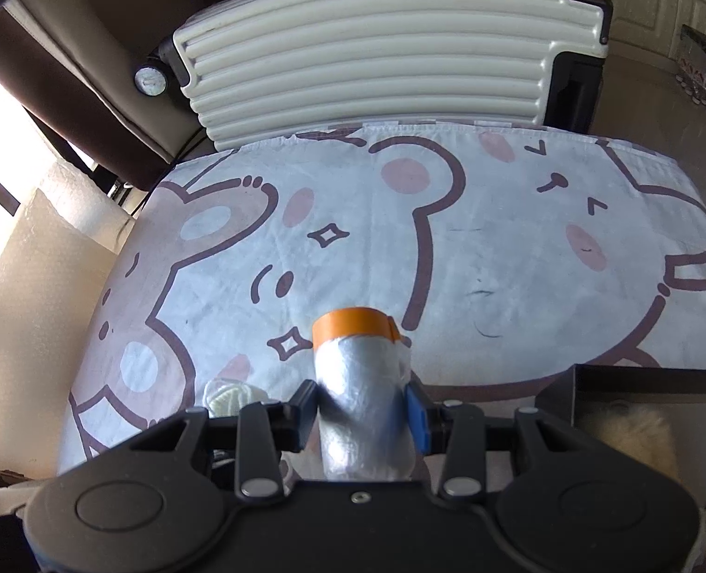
**What's the distance from my viewpoint to pixel <119, 412> in cm? Format: JSON**
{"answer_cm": 24.3}

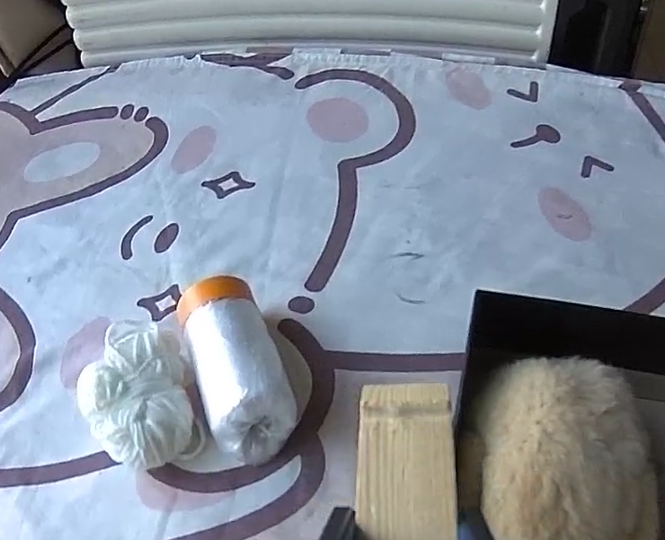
**What's the distance from my viewpoint to pixel <198, 198> in cm? Format: JSON**
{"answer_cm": 43.5}

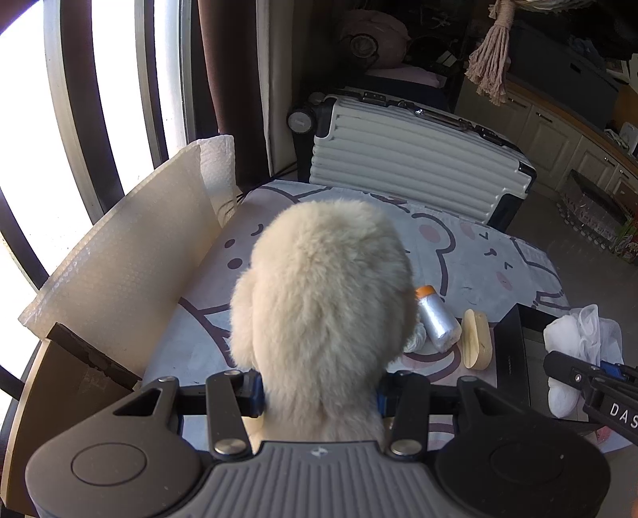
**What's the distance from my viewpoint to pixel <87, 176> in cm? Format: JSON**
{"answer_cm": 28.0}

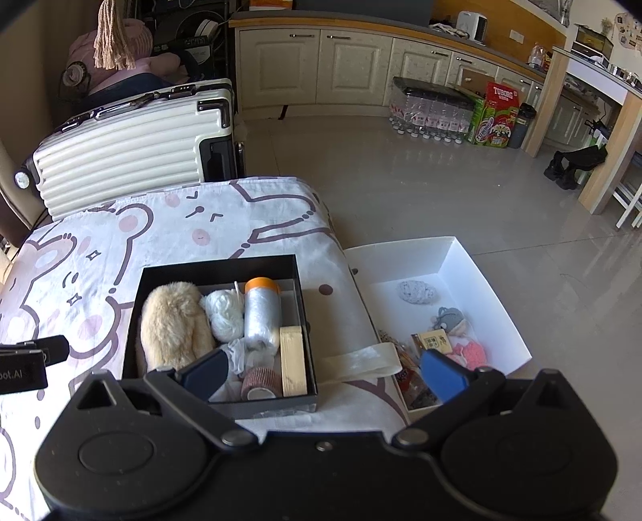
**What's the distance from my viewpoint to pixel <112, 196> in cm? Format: JSON**
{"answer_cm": 49.4}

